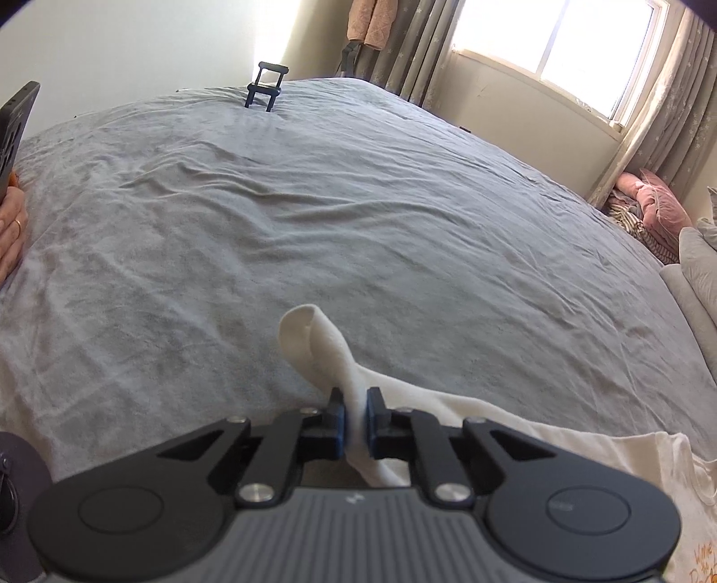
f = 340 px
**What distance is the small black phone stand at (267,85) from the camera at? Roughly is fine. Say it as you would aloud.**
six hundred nineteen millimetres

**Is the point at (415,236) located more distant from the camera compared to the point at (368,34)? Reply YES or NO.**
NO

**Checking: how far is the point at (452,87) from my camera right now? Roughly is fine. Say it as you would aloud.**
one thousand eight hundred sixty-five millimetres

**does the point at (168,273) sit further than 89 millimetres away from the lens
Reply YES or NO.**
YES

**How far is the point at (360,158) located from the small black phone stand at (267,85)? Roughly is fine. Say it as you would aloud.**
three hundred sixty-four millimetres

